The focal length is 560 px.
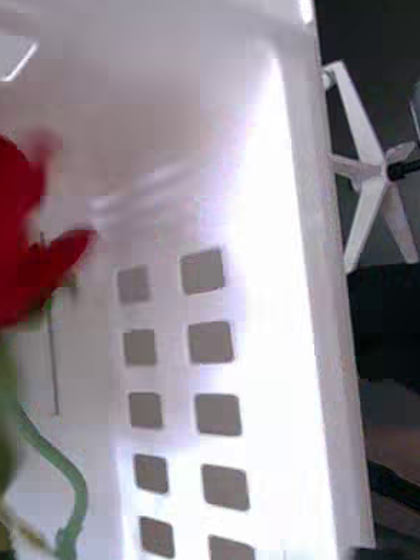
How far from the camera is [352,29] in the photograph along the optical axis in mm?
1839

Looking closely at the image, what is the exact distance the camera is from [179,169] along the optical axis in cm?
19.9

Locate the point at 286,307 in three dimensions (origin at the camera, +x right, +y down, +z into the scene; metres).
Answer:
(0.023, 0.009, 0.173)

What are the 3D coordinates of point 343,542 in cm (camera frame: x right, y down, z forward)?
(3.9, 7.6, 16.5)

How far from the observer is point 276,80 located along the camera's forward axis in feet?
0.563

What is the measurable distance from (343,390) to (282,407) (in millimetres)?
19

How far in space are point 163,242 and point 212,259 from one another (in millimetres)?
25

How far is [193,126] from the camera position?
19.1 cm

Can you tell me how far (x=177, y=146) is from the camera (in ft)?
0.653

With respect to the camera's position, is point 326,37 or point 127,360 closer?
point 127,360

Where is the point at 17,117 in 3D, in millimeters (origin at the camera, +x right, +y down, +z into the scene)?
(-65, -55, 186)

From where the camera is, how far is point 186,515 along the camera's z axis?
0.205m

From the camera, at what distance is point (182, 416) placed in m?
0.205

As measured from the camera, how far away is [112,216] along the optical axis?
0.751 ft

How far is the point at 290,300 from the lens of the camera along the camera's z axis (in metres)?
0.173

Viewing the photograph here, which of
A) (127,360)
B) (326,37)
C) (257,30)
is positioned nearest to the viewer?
(257,30)

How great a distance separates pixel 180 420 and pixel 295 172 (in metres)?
0.098

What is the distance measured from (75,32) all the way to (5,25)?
0.061 feet

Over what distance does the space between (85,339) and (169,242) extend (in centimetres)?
5.5

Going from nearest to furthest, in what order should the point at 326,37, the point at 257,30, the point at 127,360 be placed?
the point at 257,30
the point at 127,360
the point at 326,37

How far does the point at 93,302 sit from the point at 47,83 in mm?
91

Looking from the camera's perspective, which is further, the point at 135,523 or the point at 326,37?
the point at 326,37
